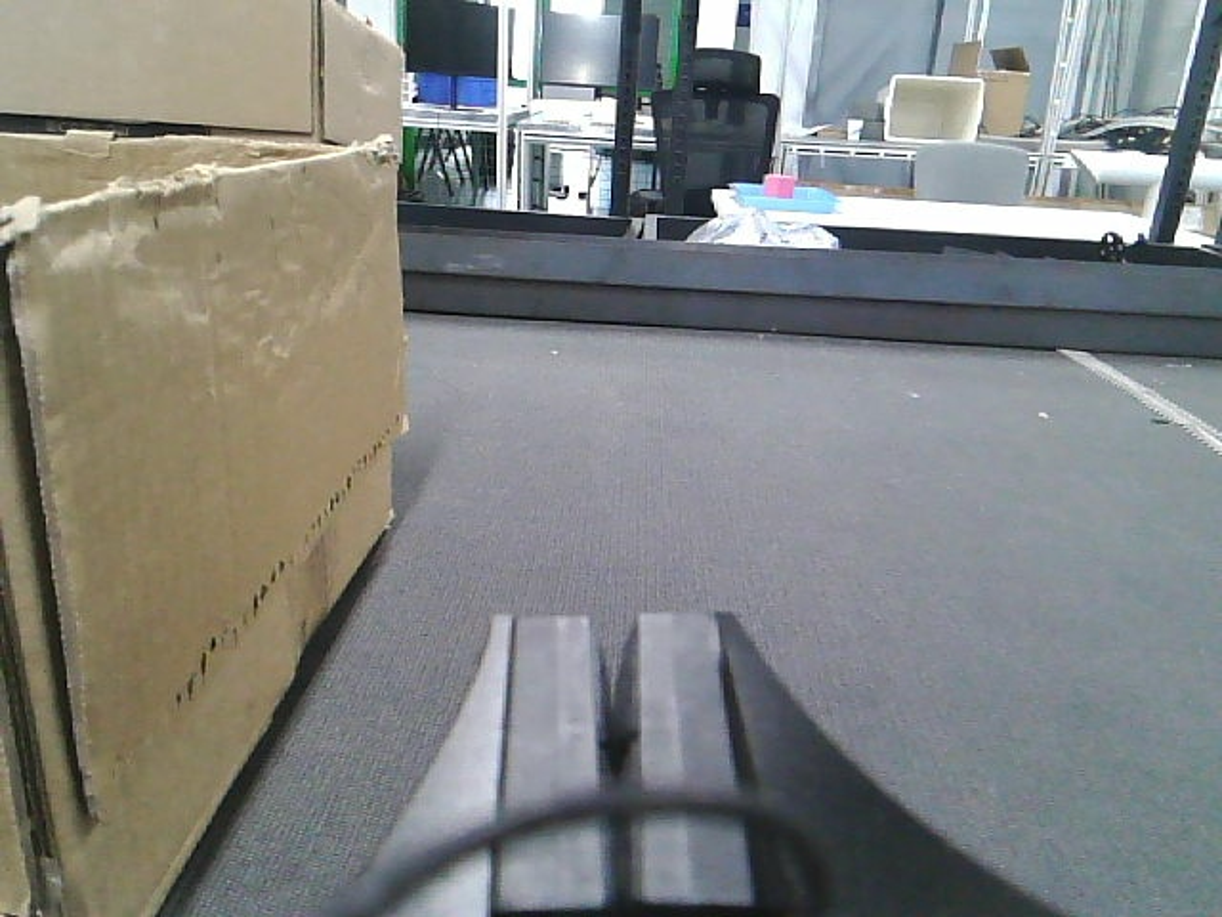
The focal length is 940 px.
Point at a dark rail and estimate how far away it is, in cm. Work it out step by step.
Pixel: (800, 285)
Edge pixels: (809, 334), (814, 250)
Size in pixels = sqrt((814 - 809)^2 + (334 - 250)^2) = 84 px
Real size: about 8.2 cm
Distance = focal length * real size / size in pixels = 940 * 8.2 / 84 = 91.8 cm
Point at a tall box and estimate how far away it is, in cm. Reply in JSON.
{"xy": [210, 421], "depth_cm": 27.7}
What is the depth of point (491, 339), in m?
0.875
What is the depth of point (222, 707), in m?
0.302
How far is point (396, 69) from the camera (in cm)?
101.4
